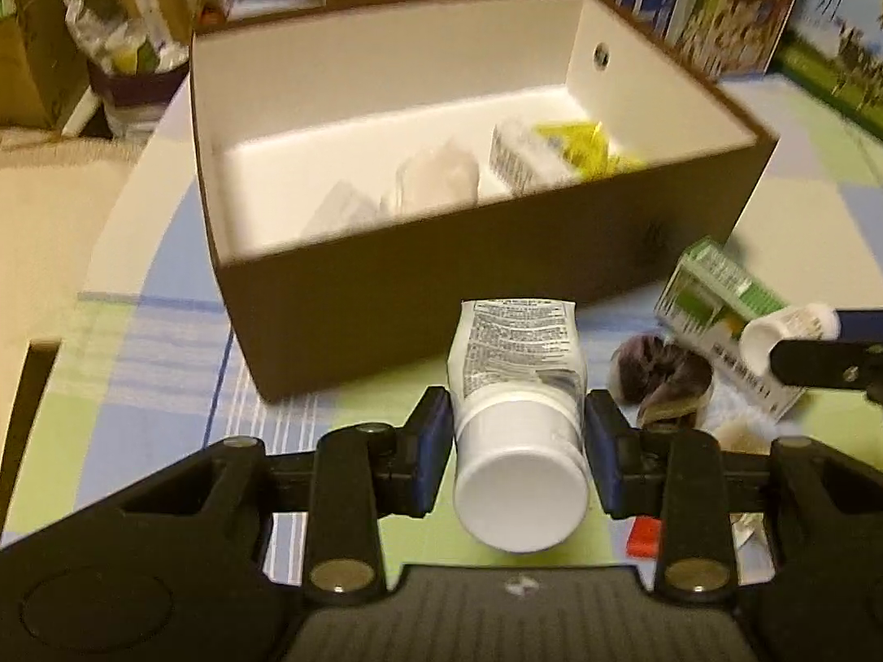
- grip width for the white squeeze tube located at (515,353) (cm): 2.9
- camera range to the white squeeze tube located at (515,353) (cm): 15.5
